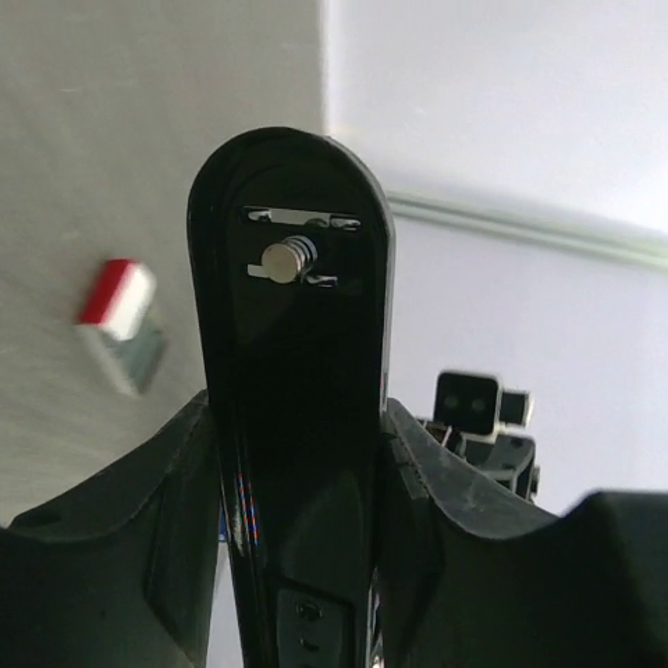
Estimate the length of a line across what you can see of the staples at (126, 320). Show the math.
True span ≈ 5.7 cm
Edges: (104, 373), (148, 269)
Span in pixels = √((148 − 104)² + (373 − 269)²) = 113 px
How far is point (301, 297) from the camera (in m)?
0.106
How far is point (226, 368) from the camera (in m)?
0.116
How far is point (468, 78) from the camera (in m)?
0.660
